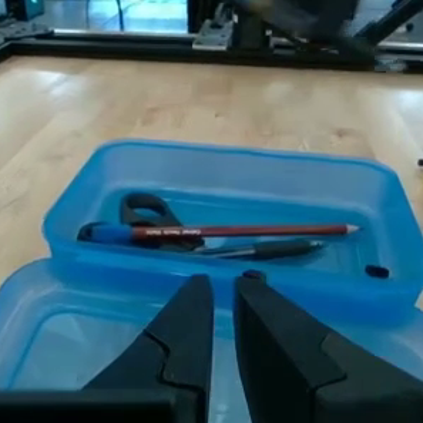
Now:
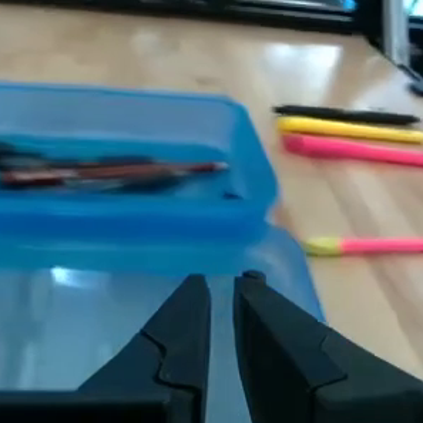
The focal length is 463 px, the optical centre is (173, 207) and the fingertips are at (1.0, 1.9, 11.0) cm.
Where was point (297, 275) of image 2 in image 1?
out of view
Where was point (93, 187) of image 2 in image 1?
[224, 253]
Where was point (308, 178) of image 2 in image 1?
out of view
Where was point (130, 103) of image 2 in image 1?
[270, 160]
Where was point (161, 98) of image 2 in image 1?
[303, 156]
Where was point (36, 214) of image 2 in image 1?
[168, 273]
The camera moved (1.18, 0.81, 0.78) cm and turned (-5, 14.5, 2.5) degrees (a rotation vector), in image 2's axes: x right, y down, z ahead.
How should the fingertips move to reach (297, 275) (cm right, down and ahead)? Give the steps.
In image 1: out of view, so can't triangulate
Depth by eye ≈ 25.2 cm
Right of the camera = (x − centre x) × depth / focal length = (297 − 173) × 25.2 / 463 = 6.7 cm
Down from the camera = (y − centre y) × depth / focal length = (275 − 207) × 25.2 / 463 = 3.7 cm
From the fingertips = (right, down, depth) − fingertips = (6.7, 3.7, 25.2) − (1.0, 1.9, 11.0) = (5.7, 1.8, 14.2) cm
Would the fingertips close on that exact spot? no
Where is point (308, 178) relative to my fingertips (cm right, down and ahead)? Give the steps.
In image 1: out of view, so can't triangulate
Depth by eye ≈ 34.9 cm
Right of the camera = (x − centre x) × depth / focal length = (308 − 173) × 34.9 / 463 = 10.2 cm
Down from the camera = (y − centre y) × depth / focal length = (178 − 207) × 34.9 / 463 = -2.2 cm
From the fingertips = (right, down, depth) − fingertips = (10.2, -2.2, 34.9) − (1.0, 1.9, 11.0) = (9.2, -4.1, 23.9) cm
Would the fingertips close on that exact spot? no
